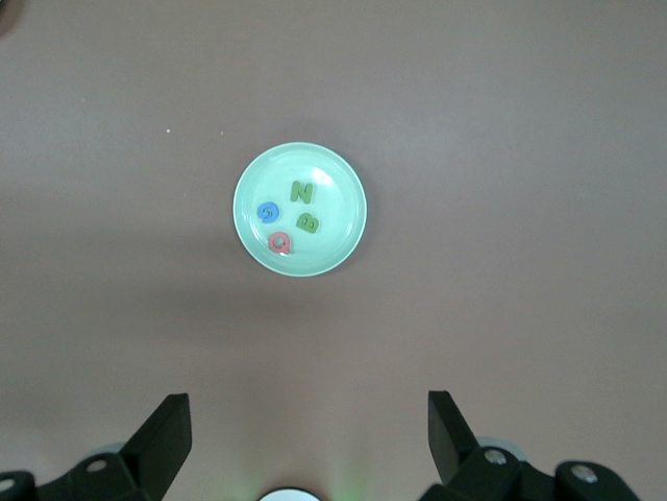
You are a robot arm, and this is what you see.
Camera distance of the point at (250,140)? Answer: 60.7 cm
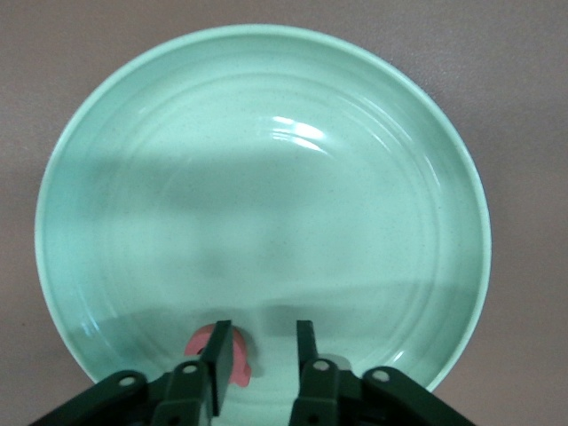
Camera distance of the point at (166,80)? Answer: 14.2 cm
